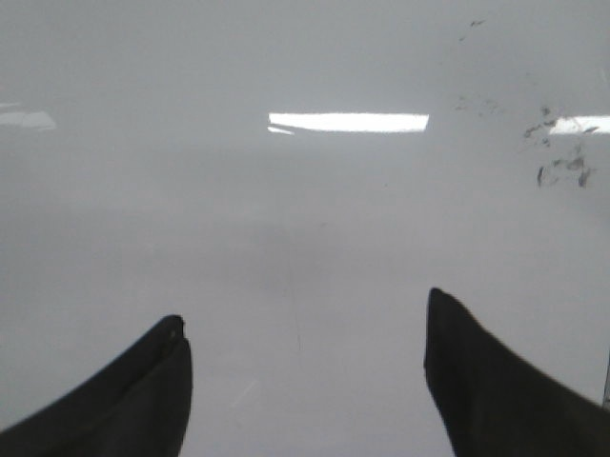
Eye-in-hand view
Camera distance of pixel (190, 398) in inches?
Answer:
approximately 4.5 inches
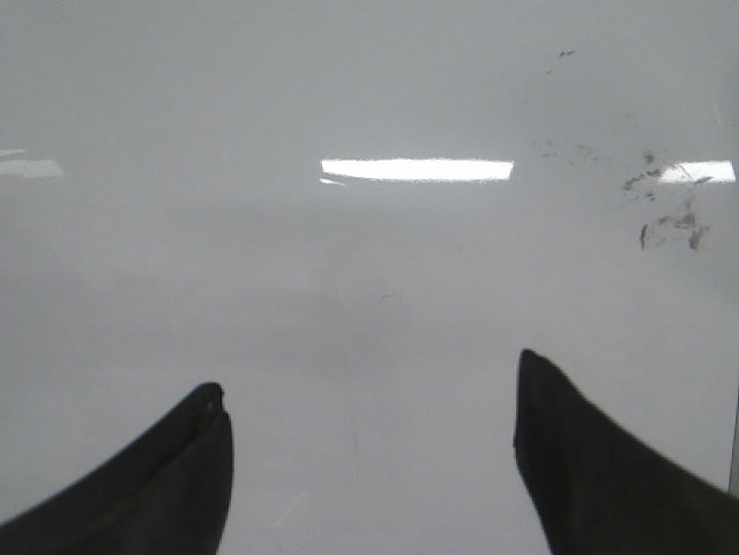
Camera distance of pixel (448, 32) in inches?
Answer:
approximately 13.3 inches
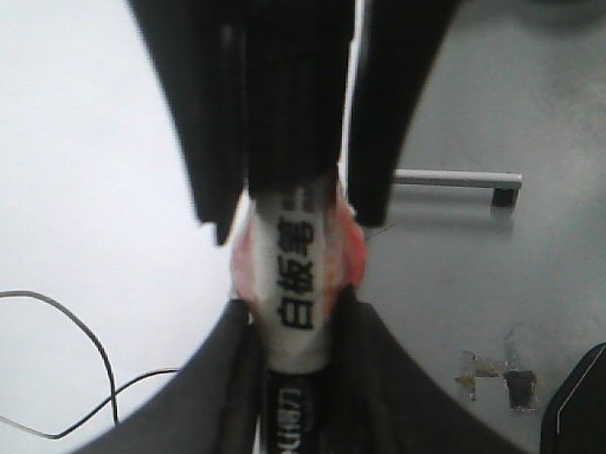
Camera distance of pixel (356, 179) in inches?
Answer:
approximately 3.8 inches
